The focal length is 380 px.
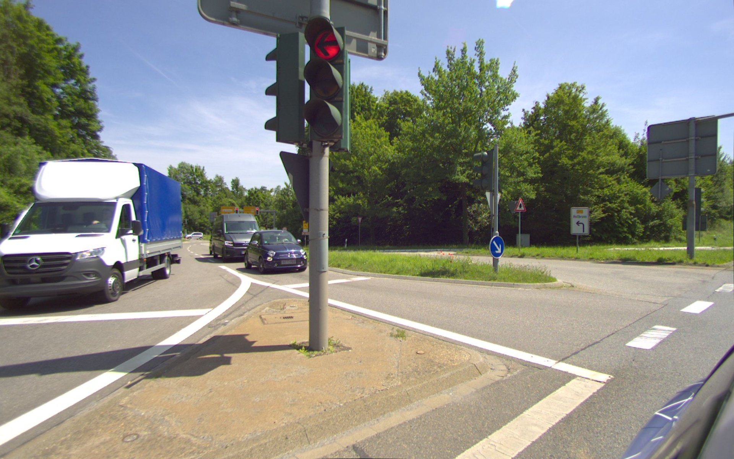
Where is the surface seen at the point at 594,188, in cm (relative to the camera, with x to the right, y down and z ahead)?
(1950, -294, 3188)

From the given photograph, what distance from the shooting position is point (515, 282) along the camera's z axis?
30.3 ft

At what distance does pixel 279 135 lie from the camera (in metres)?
4.01

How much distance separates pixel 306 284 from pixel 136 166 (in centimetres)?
511

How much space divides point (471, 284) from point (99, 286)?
820cm

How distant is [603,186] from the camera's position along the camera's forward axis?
3607cm

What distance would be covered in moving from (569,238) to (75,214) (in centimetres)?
3484

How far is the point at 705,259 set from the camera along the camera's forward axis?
14.4 meters

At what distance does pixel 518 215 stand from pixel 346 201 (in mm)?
20103

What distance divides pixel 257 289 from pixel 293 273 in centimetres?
342

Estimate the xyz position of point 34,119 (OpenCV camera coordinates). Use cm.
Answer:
(-2559, -796, 2969)

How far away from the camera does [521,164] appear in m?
30.6

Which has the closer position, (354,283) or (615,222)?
(354,283)

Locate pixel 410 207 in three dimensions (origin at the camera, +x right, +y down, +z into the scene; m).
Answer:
(5.15, -1.82, 40.64)

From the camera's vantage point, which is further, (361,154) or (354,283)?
(361,154)

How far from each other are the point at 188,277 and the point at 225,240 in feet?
22.0

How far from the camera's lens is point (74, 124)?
122ft

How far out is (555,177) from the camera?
32827 mm

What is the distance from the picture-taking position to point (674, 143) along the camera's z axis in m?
15.9

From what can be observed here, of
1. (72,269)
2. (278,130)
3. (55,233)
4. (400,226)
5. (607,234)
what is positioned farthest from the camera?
(400,226)

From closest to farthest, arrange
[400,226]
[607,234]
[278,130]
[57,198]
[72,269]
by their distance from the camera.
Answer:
[278,130]
[72,269]
[57,198]
[607,234]
[400,226]

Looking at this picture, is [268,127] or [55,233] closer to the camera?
[268,127]

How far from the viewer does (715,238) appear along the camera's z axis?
3607cm
